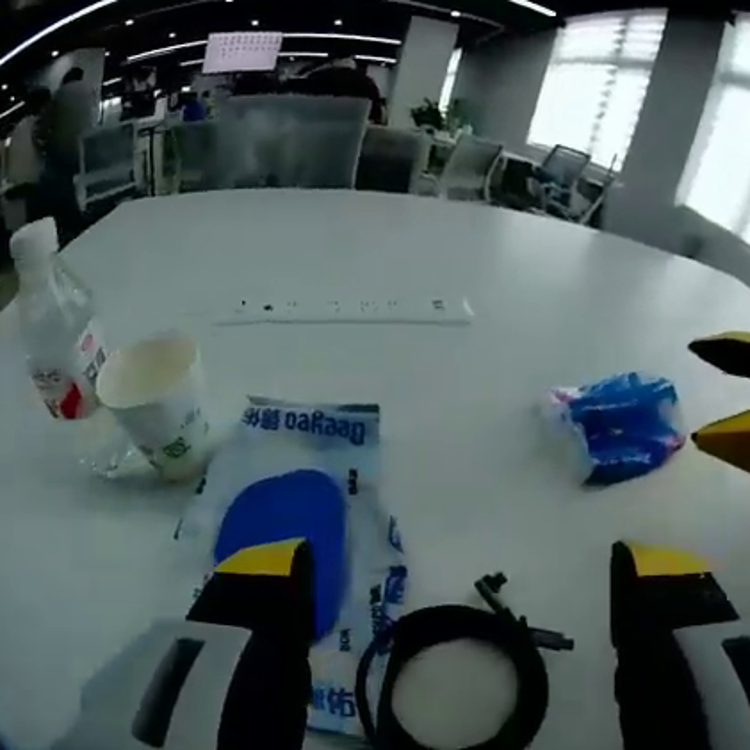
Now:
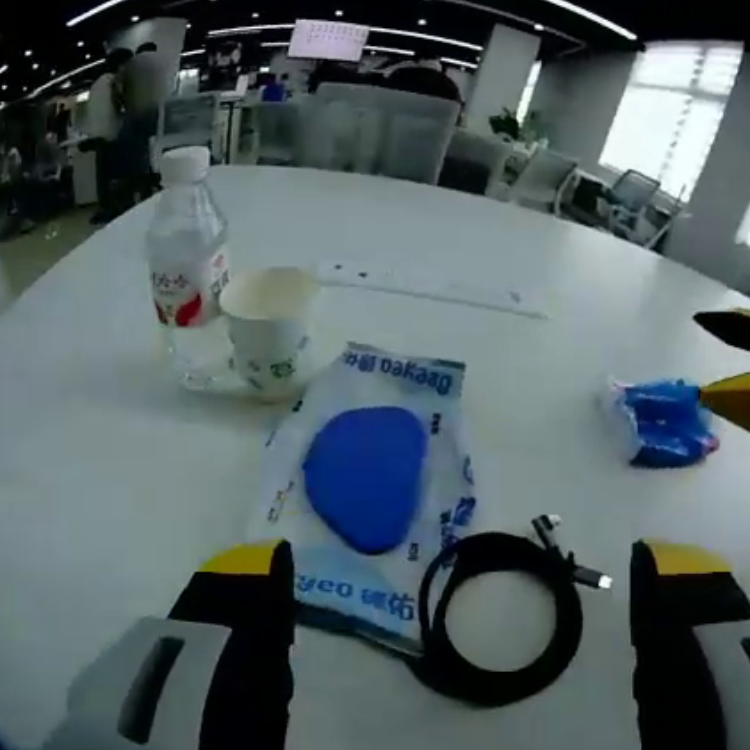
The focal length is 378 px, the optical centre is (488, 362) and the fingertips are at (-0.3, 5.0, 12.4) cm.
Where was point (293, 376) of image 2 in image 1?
[190, 453]
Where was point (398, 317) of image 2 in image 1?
[306, 355]
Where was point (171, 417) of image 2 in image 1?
[87, 510]
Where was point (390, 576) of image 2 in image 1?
[322, 671]
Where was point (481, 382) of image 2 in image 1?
[404, 415]
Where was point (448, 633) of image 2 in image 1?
[398, 719]
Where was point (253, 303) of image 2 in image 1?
[131, 385]
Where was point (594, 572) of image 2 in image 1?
[552, 634]
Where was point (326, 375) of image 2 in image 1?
[229, 441]
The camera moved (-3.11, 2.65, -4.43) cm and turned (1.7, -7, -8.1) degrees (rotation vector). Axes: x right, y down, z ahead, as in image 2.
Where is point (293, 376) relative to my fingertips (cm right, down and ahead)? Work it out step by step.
Same point in image 1: (190, 453)
Lens distortion: too large to triangulate
Estimated depth ≈ 25.5 cm
Right of the camera ≈ -14.6 cm
Down from the camera ≈ 1.1 cm
From the fingertips = (right, down, depth) - fingertips = (-14.6, 1.1, 25.5) - (-0.3, 5.0, 12.4) = (-14.3, -3.9, 13.1) cm
Is that point where the fingertips would close? no
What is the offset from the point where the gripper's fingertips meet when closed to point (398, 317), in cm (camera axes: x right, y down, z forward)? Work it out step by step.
Same point in image 1: (306, 355)
Lens distortion: too large to triangulate
Estimated depth ≈ 35.9 cm
Right of the camera ≈ -8.8 cm
Down from the camera ≈ -4.3 cm
From the fingertips = (right, down, depth) - fingertips = (-8.8, -4.3, 35.9) - (-0.3, 5.0, 12.4) = (-8.5, -9.3, 23.5) cm
Is that point where the fingertips would close? no
